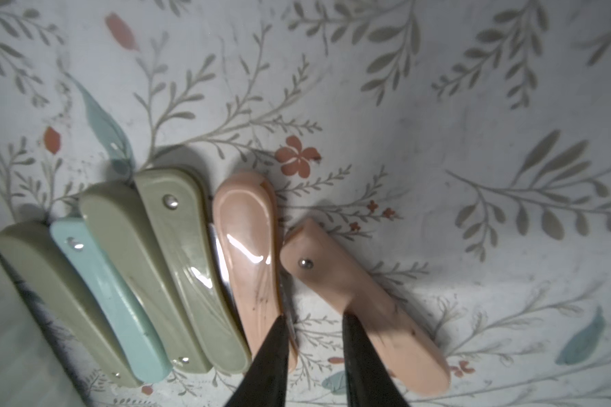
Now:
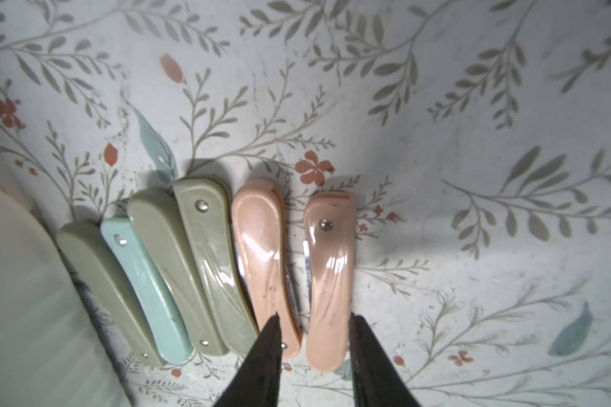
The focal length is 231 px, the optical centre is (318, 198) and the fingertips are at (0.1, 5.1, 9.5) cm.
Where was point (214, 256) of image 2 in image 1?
[190, 262]
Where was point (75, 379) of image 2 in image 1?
[21, 404]
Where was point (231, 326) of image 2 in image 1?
[215, 341]
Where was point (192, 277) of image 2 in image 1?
[165, 286]
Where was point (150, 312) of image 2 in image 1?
[118, 326]
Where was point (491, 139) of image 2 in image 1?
[503, 121]
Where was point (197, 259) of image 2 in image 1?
[170, 265]
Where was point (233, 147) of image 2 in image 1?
[200, 131]
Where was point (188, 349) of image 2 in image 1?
[167, 367]
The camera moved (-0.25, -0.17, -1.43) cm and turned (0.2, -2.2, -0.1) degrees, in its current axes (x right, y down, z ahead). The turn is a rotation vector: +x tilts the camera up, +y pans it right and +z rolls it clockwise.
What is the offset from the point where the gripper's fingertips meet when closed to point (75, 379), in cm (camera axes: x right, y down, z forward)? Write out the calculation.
Same point in image 1: (21, 404)
Lens distortion: small
With the camera's turn undone = (21, 404) rotated by (-0.2, 2.2, 0.1) degrees = (42, 395)
Shift in x = 42 − 75 = -33 px
Pixels from centre = 42 − 318 = -276 px
Depth = (focal length × move right − pixels from centre × move ahead) ÷ shift = (231 × (-0.25) − (-276) × (-1.43)) ÷ (-33) = (-57.75 − 394.68) ÷ (-33) = -452.43 ÷ (-33) = 13.7 cm
Right of the camera ≈ -14.5 cm
Down from the camera ≈ 10.1 cm
Offset = (right, down, depth) − fingertips = (-14.5, 10.1, 13.7) − (0.1, 5.1, 9.5) = (-14.6, 5.0, 4.2) cm
Between the fingers? no
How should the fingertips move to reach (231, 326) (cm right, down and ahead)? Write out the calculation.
Same point in image 1: (215, 341)
Lens distortion: small
With the camera's turn undone = (215, 341) rotated by (-0.2, 2.2, 0.1) degrees = (225, 340)
Shift in y = 340 − 326 = 14 px
Pixels from centre = 340 − 198 = 142 px
Depth = (focal length × move down − pixels from centre × move ahead) ÷ shift = (231 × (-0.17) − 142 × (-1.43)) ÷ 14 = (-39.27 − (-203.06)) ÷ 14 = 163.79 ÷ 14 = 11.7 cm
Right of the camera ≈ -4.4 cm
Down from the camera ≈ 6.1 cm
Offset = (right, down, depth) − fingertips = (-4.4, 6.1, 11.7) − (0.1, 5.1, 9.5) = (-4.5, 1.0, 2.2) cm
Between the fingers? no
